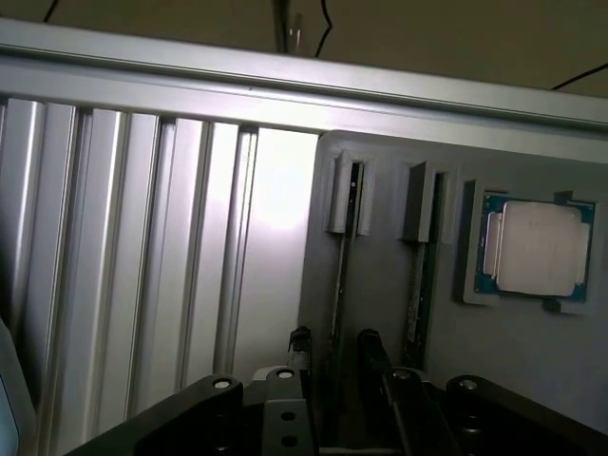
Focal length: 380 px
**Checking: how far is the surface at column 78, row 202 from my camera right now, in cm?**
18.0

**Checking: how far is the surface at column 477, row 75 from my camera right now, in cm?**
105.2

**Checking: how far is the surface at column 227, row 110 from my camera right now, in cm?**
18.2

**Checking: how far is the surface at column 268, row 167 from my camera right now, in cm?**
18.3

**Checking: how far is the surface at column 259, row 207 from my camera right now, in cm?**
18.2

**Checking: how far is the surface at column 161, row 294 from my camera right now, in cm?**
18.0

